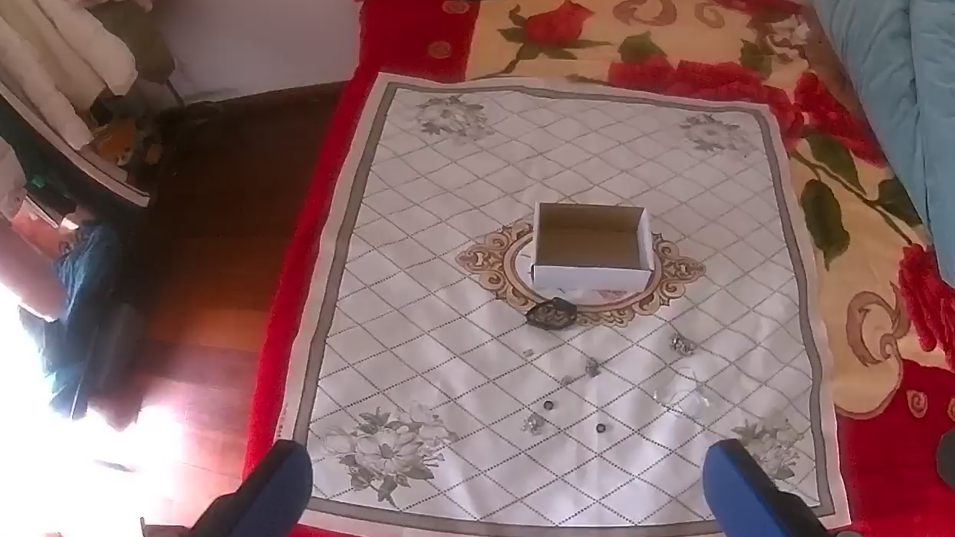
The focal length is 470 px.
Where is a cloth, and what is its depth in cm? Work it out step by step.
Location: (565, 321)
Endpoints: (525, 314), (577, 314)
Apparent span = 577 - 525 = 52 px
Actual span: about 8.0 cm
Depth = focal length * actual span / apparent span = 470 * 8.0 / 52 = 72.3 cm
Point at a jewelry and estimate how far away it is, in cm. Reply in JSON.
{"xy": [589, 367], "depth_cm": 68.2}
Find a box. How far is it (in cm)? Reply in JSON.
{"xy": [592, 248], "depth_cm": 76.4}
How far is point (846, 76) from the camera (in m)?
0.899
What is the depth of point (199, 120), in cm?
160.2
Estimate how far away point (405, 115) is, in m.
0.875
